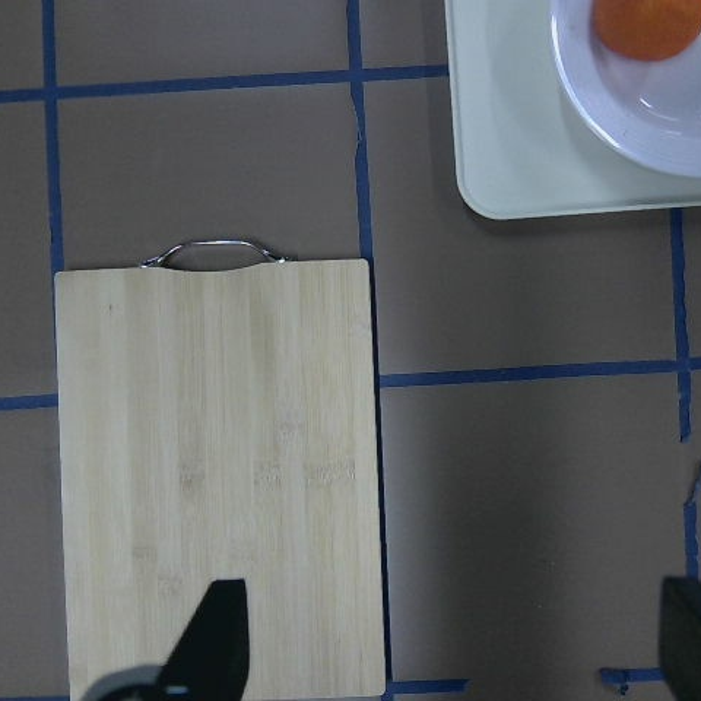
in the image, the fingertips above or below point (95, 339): below
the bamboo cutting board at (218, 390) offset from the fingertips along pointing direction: 36.0 cm
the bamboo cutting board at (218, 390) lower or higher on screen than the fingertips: higher
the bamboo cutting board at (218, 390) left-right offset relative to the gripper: left 15.1 cm
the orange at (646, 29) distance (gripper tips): 44.7 cm
